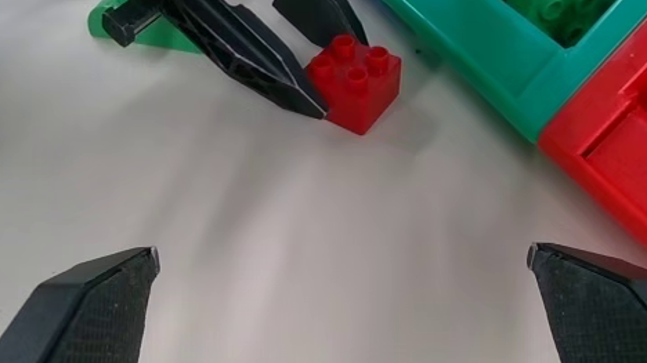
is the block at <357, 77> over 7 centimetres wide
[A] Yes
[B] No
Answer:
B
